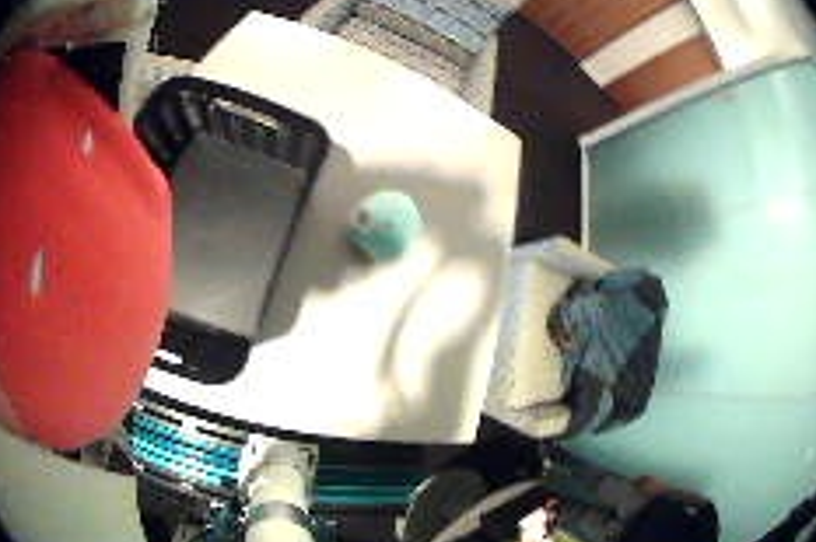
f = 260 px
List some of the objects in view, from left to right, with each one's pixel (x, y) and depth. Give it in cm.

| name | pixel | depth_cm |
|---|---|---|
| light green ball | [383, 225] | 38.5 |
| blue gray cloth | [607, 330] | 108.6 |

